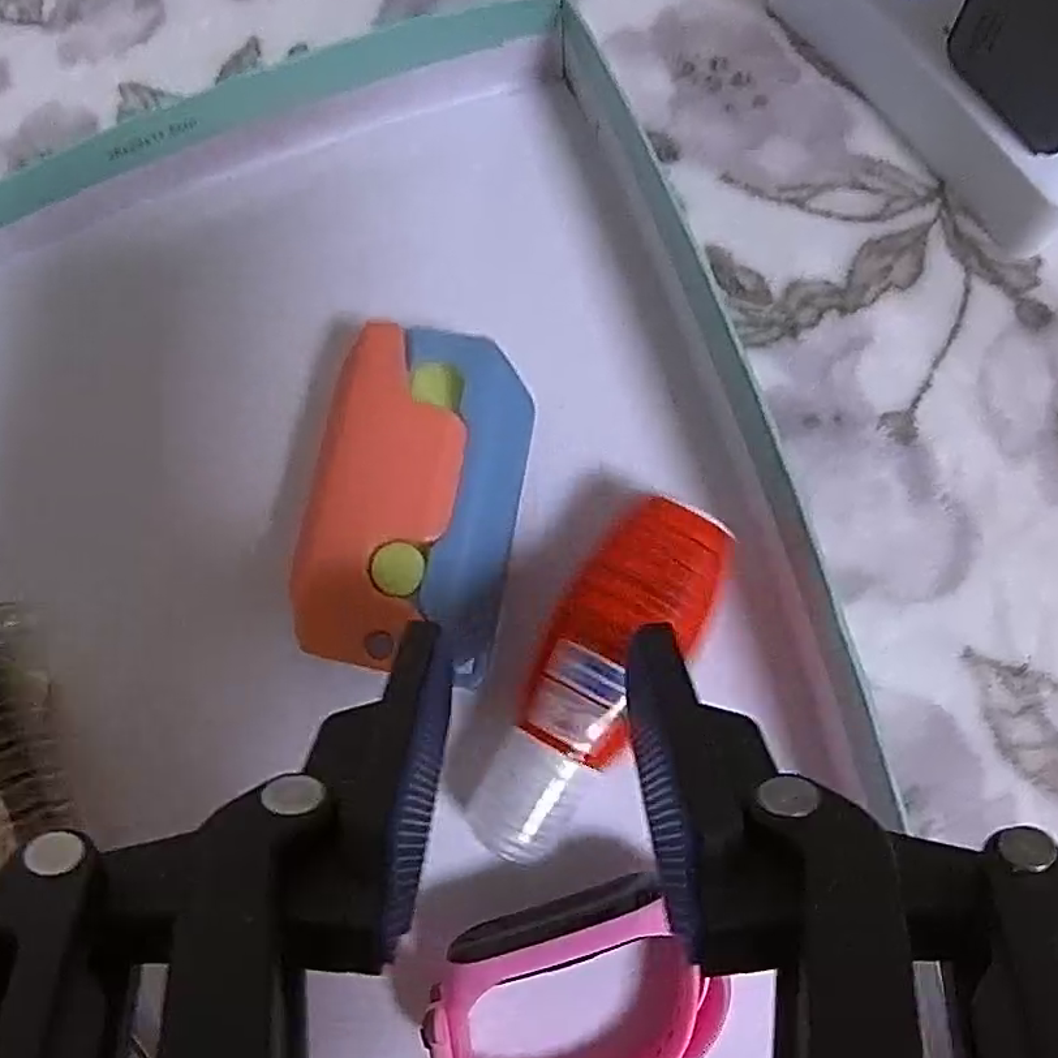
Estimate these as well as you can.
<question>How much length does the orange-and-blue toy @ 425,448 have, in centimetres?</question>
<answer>6.6</answer>
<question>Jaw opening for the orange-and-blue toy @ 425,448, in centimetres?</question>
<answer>4.0</answer>
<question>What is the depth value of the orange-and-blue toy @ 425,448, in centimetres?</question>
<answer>15.1</answer>
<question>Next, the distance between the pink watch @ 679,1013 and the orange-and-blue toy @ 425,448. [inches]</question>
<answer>4.9</answer>
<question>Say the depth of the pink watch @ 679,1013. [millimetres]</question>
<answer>126</answer>
